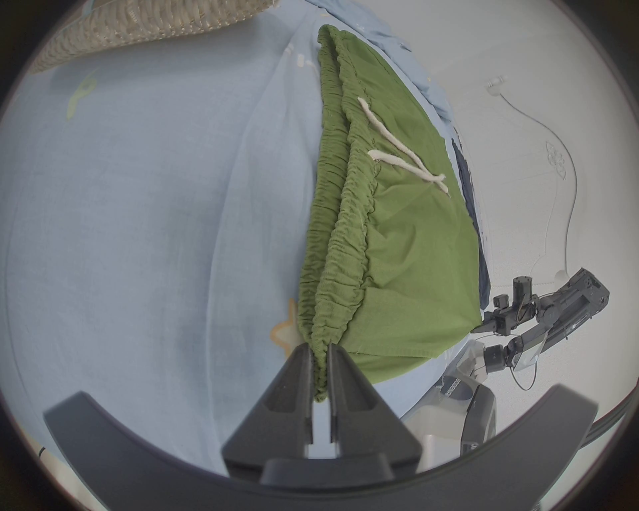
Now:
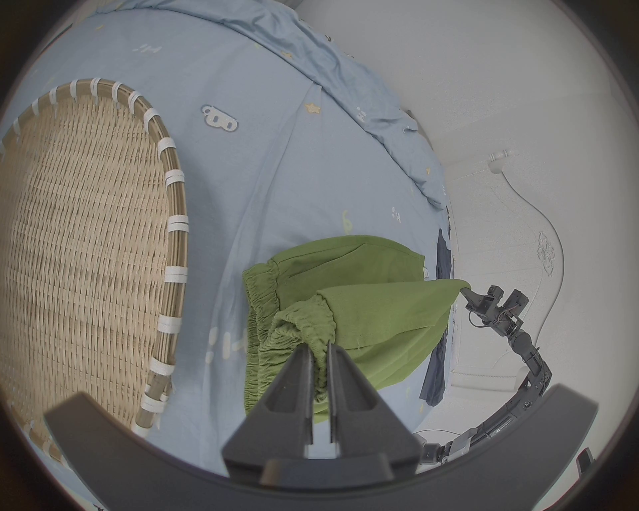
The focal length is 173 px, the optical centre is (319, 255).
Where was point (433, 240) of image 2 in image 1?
[448, 138]
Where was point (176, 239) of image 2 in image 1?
moved
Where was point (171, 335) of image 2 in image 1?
moved
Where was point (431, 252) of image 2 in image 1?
[448, 144]
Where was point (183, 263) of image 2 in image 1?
moved
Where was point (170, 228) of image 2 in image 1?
moved
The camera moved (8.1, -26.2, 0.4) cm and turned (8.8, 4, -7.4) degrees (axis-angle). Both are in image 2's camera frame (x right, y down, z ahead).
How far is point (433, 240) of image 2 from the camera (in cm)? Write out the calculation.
Match in image 1: (448, 138)
Lens distortion: too large to triangulate
Depth by eye ≈ 61.7 cm
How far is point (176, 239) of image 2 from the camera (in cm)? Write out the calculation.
Match in image 1: it moved, so can't triangulate
Depth by eye ≈ 7.4 cm
